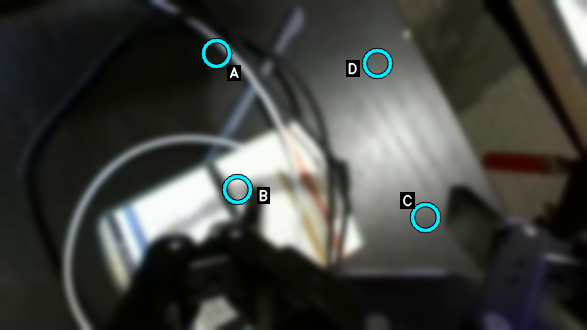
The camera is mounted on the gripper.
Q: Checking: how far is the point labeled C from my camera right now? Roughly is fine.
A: Close to 24 centimeters.
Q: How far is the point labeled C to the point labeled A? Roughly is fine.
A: About 18 centimeters apart.
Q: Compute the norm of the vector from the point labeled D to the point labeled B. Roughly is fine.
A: They're about 13 centimeters apart.
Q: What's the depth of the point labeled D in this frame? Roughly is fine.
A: Close to 23 centimeters.
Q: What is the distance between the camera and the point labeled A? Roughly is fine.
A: Roughly 22 centimeters from the viewpoint.
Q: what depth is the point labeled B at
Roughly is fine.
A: Close to 22 centimeters.
